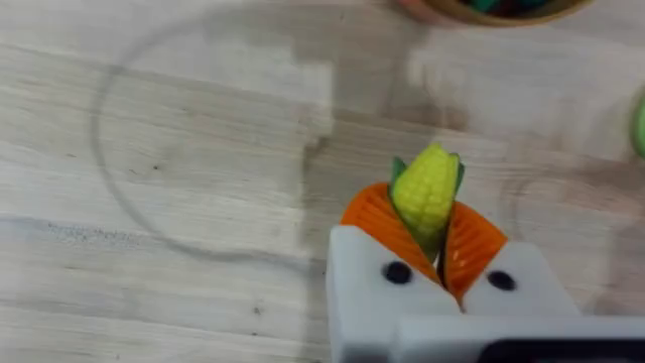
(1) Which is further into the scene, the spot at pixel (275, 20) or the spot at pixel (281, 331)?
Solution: the spot at pixel (281, 331)
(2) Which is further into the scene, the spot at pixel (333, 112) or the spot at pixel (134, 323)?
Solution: the spot at pixel (134, 323)
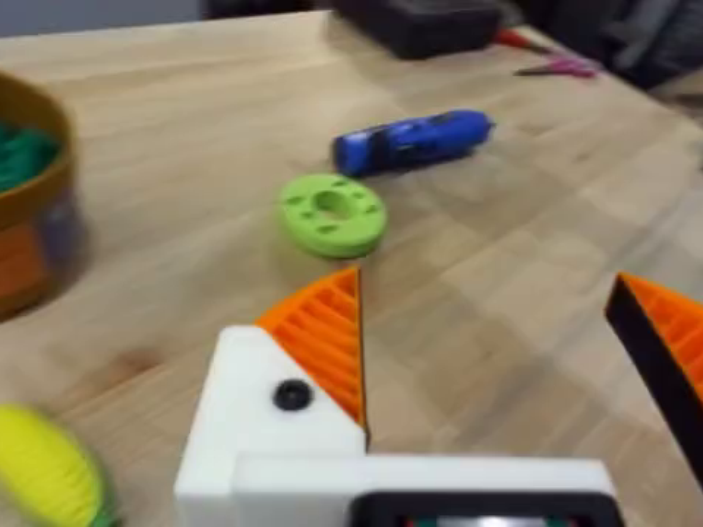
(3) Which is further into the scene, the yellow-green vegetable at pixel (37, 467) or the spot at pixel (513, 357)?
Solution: the spot at pixel (513, 357)
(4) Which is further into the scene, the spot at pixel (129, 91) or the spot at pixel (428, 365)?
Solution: the spot at pixel (129, 91)
